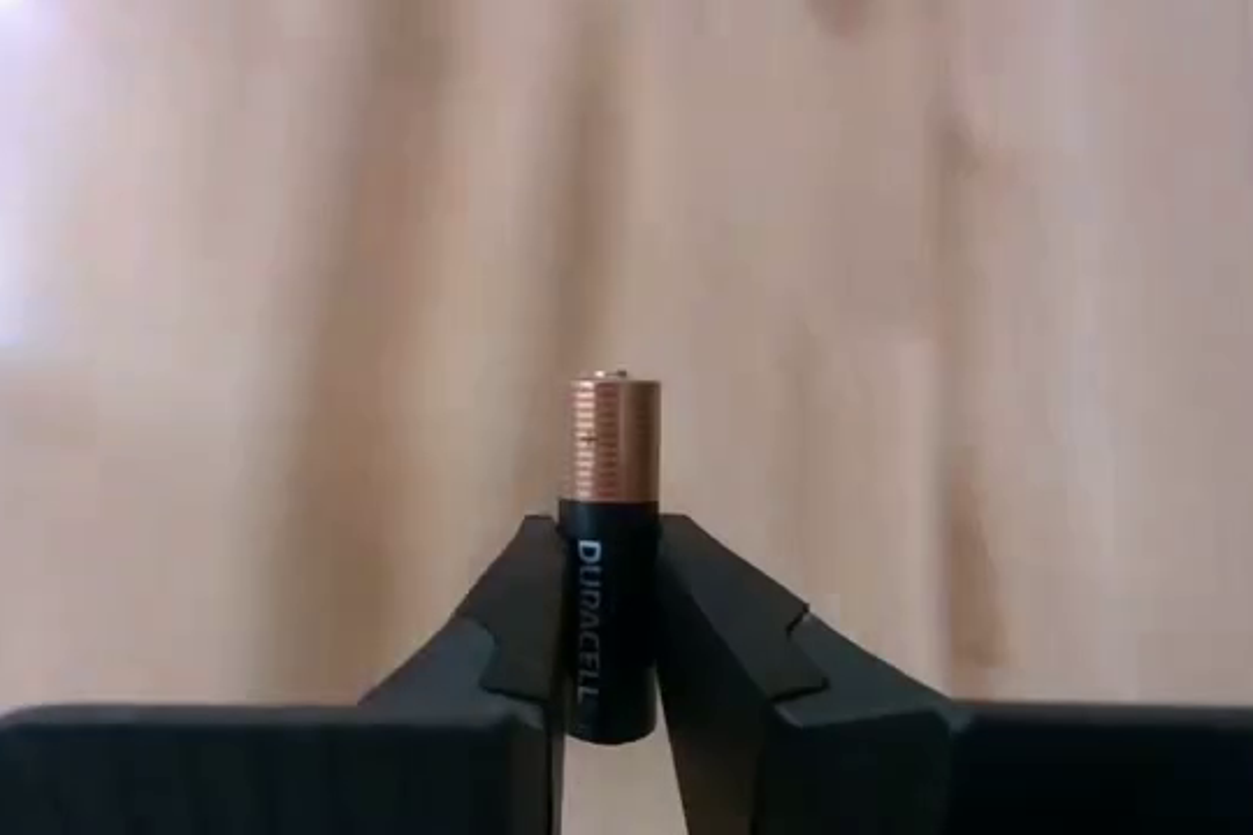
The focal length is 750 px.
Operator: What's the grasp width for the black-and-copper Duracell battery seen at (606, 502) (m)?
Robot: 0.011 meters.
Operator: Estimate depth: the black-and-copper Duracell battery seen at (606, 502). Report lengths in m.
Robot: 0.093 meters.
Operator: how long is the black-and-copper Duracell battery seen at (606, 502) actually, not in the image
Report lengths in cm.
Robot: 4.6 centimeters.
